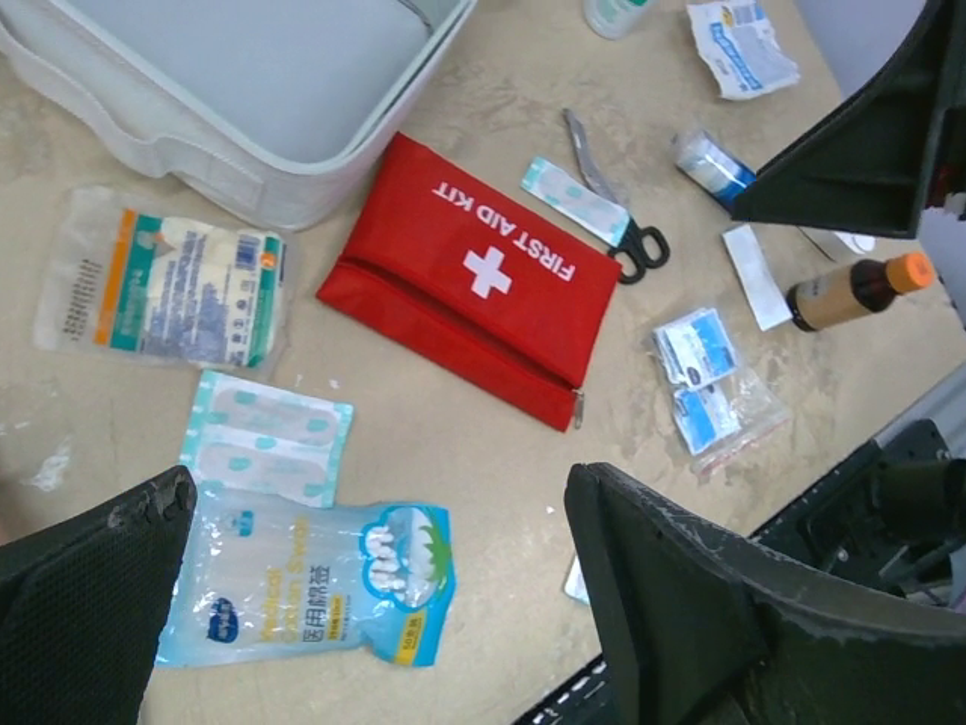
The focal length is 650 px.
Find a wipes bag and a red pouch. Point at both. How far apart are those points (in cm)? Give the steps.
Wipes bag: pixel (304, 580), depth ≈ 34.7 cm
Red pouch: pixel (459, 275), depth ≈ 41.5 cm
Offset in the image plane ≈ 19.3 cm
Depth offset = 41.5 − 34.7 = 6.8 cm
Distance = √(offset in the image plane² + depth offset²) = √(19.3² + 6.8²) = 20.5 cm
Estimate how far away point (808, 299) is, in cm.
54.1
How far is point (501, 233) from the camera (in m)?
0.436
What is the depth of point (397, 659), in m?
0.362
